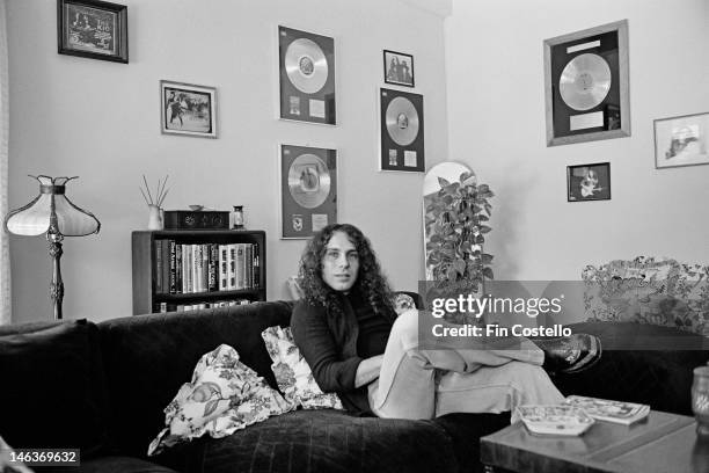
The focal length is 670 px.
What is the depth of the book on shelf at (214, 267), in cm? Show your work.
Edges: (213, 244), (213, 291)
True size ≈ 24.3 cm
Size in pixels = 291 - 244 = 47 px
Distance = focal length × true size / size in pixels = 670 × 24.3 / 47 = 346.4 cm
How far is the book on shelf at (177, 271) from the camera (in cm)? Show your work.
Edges: (179, 244), (177, 293)
True size ≈ 24.3 cm
Size in pixels = √((179 - 177)² + (293 - 244)²) = 49 px
Distance = focal length × true size / size in pixels = 670 × 24.3 / 49 = 332.3 cm
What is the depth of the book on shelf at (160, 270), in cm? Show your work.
Edges: (159, 239), (159, 293)
True size ≈ 26.3 cm
Size in pixels = 293 - 239 = 54 px
Distance = focal length × true size / size in pixels = 670 × 26.3 / 54 = 326.3 cm
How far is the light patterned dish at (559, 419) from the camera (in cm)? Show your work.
Edges: (515, 417), (594, 422)
True size ≈ 21.7 cm
Size in pixels = √((594 - 515)² + (422 - 417)²) = 79 px
Distance = focal length × true size / size in pixels = 670 × 21.7 / 79 = 184.0 cm
